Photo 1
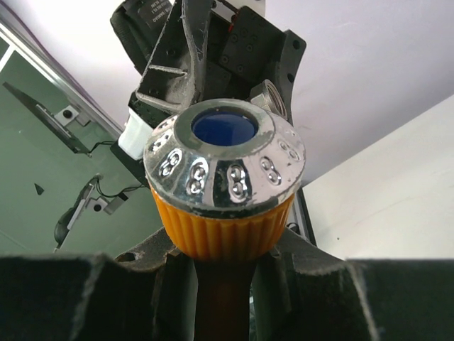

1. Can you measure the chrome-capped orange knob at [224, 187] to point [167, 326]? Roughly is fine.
4 cm
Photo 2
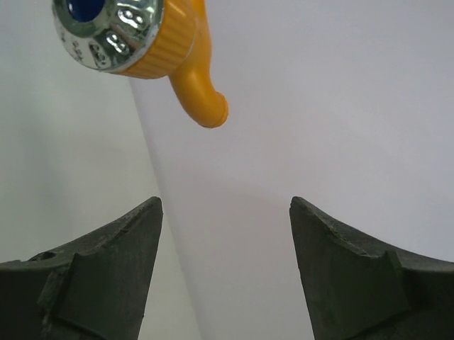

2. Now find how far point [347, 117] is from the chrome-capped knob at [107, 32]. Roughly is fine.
69 cm
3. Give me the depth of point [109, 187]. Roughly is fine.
56 cm
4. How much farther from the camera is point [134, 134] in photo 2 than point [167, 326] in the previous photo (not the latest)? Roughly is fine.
67 cm
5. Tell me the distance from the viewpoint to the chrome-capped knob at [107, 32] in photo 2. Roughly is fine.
8 cm
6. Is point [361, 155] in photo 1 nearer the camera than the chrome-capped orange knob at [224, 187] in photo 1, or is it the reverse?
The chrome-capped orange knob at [224, 187] in photo 1
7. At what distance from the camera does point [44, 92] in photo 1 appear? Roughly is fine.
80 cm
